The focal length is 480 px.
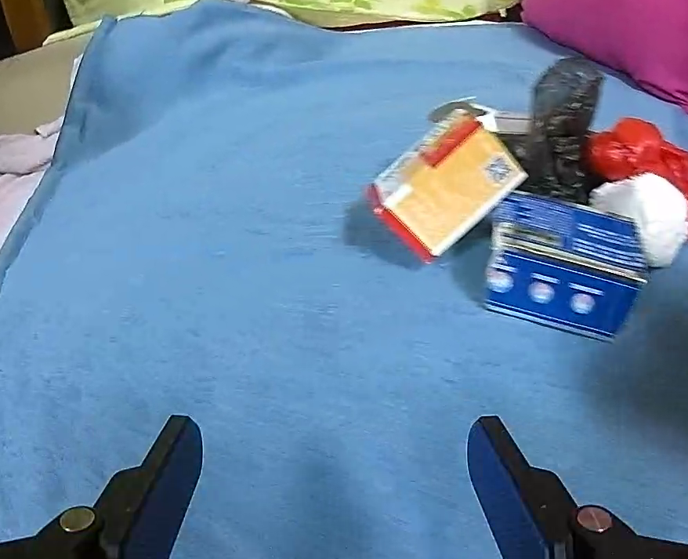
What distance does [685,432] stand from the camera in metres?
0.194

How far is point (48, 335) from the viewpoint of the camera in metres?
0.273

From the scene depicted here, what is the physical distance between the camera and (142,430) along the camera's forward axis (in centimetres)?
22.5

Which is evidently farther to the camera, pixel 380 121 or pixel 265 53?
pixel 265 53

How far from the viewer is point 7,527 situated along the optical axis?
0.599ft

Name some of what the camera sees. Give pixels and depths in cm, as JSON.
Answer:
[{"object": "crumpled black bag", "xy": [564, 131], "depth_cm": 27.6}, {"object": "blue box", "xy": [564, 280], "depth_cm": 23.5}, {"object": "orange-and-white box", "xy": [447, 194], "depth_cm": 26.7}, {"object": "blue blanket", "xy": [255, 272], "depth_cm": 30.0}, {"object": "white wad", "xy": [650, 217], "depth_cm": 25.3}]

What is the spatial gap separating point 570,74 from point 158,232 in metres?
0.308

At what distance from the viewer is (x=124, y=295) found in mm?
293

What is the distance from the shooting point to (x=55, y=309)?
0.289m

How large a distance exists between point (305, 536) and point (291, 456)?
0.130 feet

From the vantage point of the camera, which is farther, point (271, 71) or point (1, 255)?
point (271, 71)

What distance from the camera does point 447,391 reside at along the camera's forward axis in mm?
230

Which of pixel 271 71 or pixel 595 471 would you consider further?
pixel 271 71

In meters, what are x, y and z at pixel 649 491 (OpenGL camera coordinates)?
(0.145, -0.098, -0.176)

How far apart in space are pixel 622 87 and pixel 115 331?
1.976 feet

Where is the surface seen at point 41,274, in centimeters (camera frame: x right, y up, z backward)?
(-23.3, 0.6, -31.7)

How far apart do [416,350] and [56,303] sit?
24.4cm

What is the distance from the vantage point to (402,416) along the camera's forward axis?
0.222 metres
